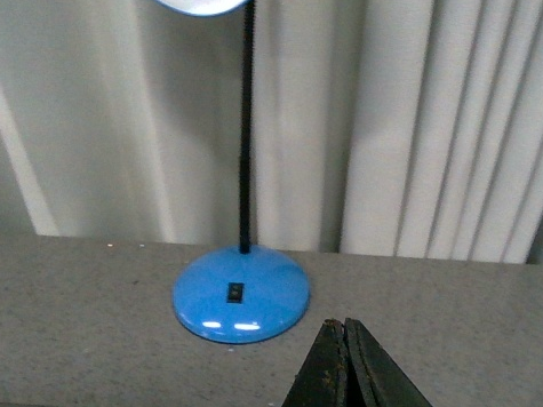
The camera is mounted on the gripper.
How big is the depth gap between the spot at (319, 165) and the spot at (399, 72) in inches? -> 3.3 inches
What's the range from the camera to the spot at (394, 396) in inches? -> 2.8 inches
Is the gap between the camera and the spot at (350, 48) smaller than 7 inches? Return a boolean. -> false
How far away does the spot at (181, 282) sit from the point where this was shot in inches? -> 18.7 inches
